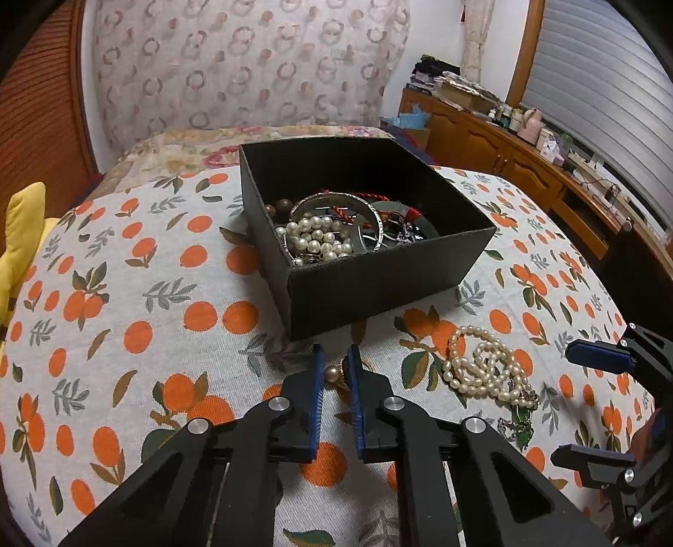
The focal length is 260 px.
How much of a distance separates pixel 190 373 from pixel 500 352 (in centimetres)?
18.2

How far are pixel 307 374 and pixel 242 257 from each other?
3.92 inches

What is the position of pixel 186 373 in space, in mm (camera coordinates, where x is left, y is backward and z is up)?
(76, -111, -49)

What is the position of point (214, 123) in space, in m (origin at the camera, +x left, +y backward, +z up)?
(0.877, -1.548, 1.105)

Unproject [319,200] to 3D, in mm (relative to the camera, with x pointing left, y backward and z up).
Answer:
(10, -164, 46)

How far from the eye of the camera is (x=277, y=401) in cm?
7.9

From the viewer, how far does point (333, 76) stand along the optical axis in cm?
156.2

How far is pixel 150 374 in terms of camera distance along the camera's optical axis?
105mm

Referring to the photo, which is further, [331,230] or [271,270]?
[331,230]

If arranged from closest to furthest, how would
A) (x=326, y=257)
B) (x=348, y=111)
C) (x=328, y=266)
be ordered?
1. (x=328, y=266)
2. (x=326, y=257)
3. (x=348, y=111)

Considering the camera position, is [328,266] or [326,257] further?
[326,257]

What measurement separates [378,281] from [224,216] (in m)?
0.140

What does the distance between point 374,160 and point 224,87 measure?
1863 mm

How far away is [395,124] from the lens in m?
1.628

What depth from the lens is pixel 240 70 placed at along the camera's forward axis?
4.364 ft

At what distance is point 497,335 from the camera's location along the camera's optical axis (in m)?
0.154

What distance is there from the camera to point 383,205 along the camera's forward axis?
185 mm

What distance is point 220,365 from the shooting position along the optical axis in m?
0.118

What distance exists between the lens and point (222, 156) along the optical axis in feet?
2.964

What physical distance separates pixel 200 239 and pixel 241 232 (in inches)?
1.23

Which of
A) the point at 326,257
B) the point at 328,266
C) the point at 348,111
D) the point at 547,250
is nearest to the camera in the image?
the point at 328,266

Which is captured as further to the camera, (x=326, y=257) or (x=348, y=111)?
(x=348, y=111)

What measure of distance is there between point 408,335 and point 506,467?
102 mm
